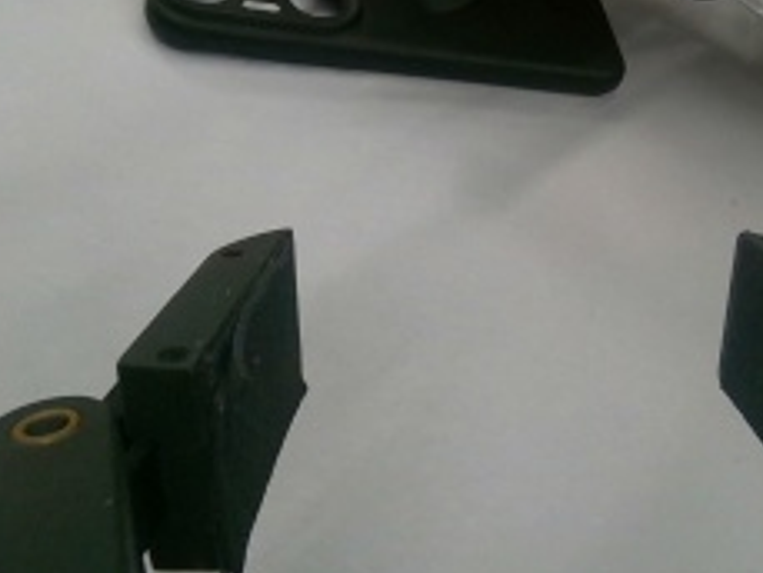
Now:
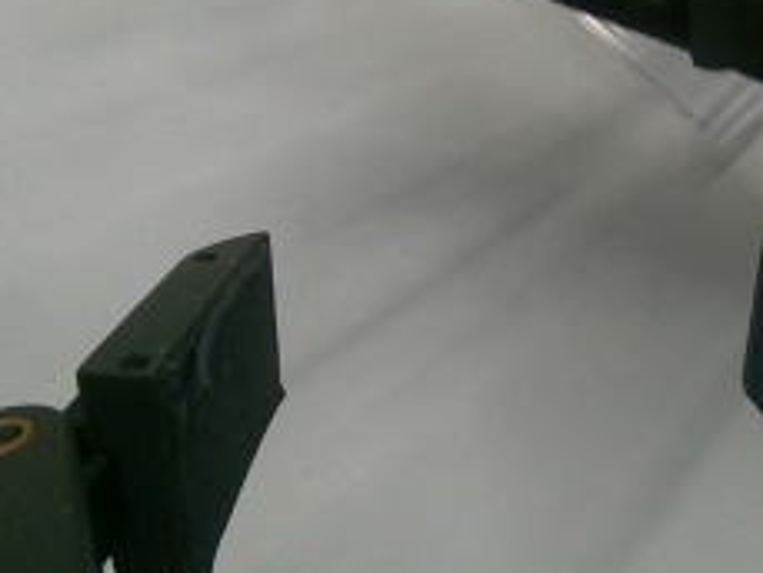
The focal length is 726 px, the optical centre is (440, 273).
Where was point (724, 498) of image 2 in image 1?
out of view
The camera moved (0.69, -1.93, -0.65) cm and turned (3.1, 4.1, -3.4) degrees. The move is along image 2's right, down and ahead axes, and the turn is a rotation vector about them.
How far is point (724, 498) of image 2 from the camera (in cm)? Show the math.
Same point in image 1: out of view, so can't triangulate
Estimated depth ≈ 23.8 cm
